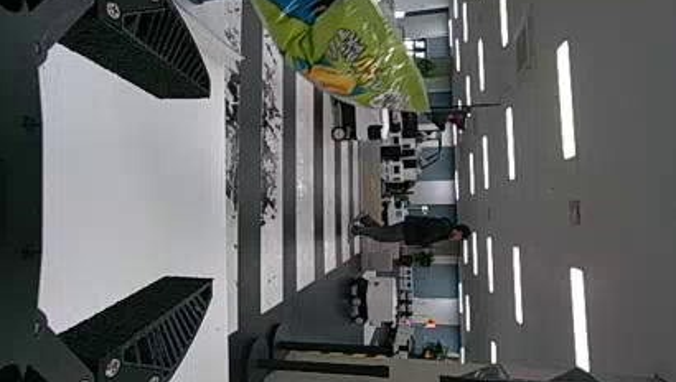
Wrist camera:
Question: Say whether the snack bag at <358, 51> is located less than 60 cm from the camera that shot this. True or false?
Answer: true

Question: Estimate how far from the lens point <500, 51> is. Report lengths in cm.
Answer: Depth: 657 cm.

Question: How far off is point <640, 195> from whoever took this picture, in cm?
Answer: Depth: 260 cm.

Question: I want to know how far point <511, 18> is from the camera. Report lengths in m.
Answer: About 5.79 m.

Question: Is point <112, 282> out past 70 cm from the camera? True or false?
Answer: false

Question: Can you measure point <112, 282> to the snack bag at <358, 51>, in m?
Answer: My estimate is 0.39 m.

